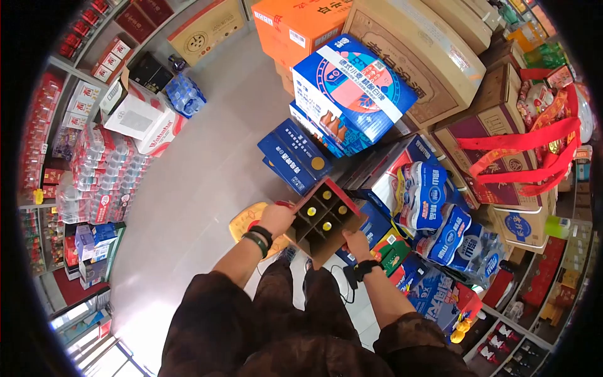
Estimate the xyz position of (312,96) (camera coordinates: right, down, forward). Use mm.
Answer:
(0, -255, 489)

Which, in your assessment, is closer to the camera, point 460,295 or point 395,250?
point 460,295

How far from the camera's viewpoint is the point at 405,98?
0.433 m

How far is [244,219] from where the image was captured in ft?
3.058

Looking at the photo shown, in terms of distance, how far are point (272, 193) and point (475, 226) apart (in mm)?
1102

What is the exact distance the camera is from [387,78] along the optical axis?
42.6cm

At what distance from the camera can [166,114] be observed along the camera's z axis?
3.041 feet

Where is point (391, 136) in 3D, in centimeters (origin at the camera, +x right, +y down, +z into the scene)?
(36.0, -23.9, 80.6)

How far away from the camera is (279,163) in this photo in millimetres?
774

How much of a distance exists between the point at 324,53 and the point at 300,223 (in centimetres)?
63.3

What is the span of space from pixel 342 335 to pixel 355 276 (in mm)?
210

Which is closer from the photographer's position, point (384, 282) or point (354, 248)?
point (384, 282)

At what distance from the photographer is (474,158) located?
0.443m

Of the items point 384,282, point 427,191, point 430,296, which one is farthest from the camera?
point 430,296

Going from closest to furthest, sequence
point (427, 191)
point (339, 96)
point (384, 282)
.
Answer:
point (384, 282), point (339, 96), point (427, 191)

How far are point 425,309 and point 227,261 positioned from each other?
27.50 inches

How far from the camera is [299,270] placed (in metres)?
1.062

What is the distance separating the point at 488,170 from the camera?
0.412 metres

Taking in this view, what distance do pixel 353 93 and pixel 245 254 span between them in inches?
17.21

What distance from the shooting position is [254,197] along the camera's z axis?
1.189 m

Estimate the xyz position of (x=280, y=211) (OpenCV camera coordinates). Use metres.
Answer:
(-0.085, 0.061, 0.515)

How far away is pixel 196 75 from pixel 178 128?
0.438 m
